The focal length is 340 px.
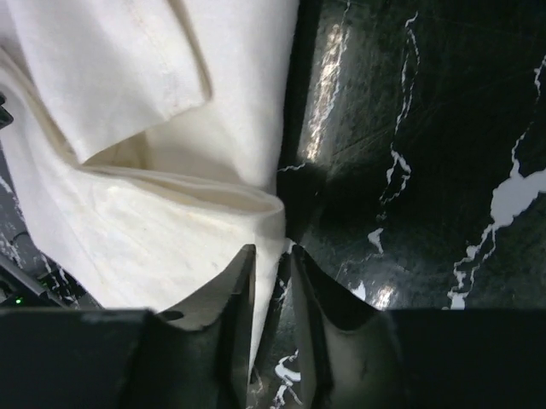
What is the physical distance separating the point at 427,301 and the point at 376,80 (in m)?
0.092

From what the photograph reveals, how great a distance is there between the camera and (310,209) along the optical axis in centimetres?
15.0

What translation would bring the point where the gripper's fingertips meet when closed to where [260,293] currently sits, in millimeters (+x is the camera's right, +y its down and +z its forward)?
(-6, 25, 24)

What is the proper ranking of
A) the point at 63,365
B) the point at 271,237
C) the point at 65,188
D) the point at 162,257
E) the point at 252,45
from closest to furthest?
the point at 63,365, the point at 252,45, the point at 271,237, the point at 162,257, the point at 65,188

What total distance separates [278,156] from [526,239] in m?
0.091

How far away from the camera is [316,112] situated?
0.126m

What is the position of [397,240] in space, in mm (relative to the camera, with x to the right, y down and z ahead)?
(49, 13, 134)

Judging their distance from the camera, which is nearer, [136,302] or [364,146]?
[364,146]

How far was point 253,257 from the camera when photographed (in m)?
0.129

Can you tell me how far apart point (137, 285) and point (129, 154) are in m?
0.115

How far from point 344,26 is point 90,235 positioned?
0.739 ft

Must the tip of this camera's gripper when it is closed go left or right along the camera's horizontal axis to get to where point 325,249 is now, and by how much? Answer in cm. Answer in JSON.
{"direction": "right", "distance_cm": 2.5}

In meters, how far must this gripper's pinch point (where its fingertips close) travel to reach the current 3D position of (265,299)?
0.041

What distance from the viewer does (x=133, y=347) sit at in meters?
0.032

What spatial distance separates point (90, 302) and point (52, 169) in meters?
0.208

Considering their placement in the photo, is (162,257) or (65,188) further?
(65,188)

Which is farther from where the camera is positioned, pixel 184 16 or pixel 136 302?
pixel 136 302

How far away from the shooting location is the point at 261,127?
0.123 meters

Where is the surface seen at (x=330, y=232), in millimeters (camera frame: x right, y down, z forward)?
(24, 11, 150)

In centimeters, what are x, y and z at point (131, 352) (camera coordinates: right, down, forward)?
(-1.4, 1.4, 3.2)

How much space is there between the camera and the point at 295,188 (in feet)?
0.488

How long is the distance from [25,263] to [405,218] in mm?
515

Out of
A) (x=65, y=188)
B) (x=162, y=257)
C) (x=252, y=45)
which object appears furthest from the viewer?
(x=65, y=188)

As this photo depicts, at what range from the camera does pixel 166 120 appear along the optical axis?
14.7cm

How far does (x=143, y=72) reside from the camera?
0.138 m

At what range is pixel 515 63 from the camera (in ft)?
0.294

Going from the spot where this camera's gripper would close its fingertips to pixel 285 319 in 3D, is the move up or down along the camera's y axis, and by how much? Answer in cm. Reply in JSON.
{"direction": "down", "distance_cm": 4.8}
